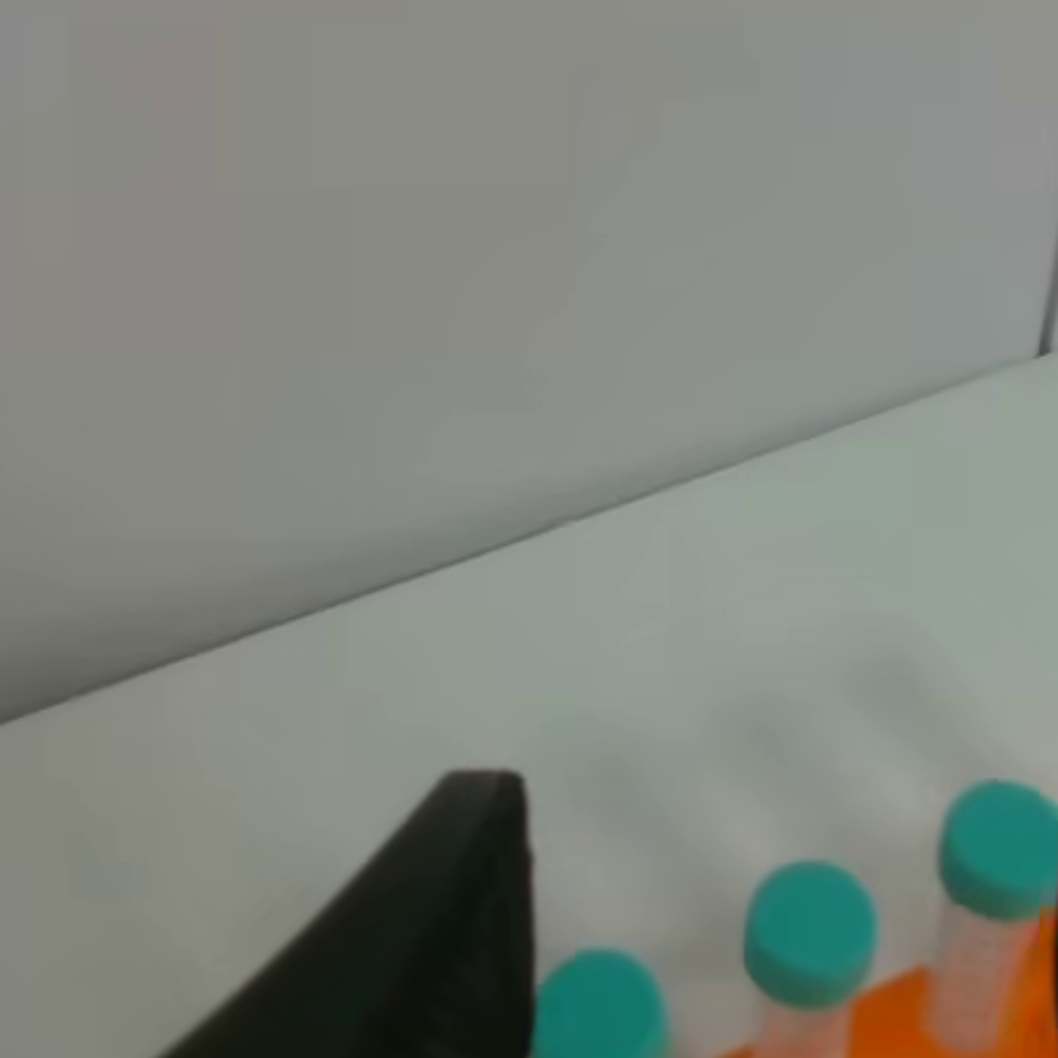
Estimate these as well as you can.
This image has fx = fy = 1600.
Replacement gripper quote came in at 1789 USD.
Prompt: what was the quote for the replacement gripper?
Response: The quote was 1789 USD.

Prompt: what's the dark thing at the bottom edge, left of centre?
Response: a black gripper finger

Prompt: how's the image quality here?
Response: It's soft and a bit blurry, with dull lighting and visible compression blocks.

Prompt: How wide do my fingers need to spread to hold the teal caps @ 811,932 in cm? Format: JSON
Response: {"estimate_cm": 2.0}

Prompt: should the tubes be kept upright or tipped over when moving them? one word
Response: Upright

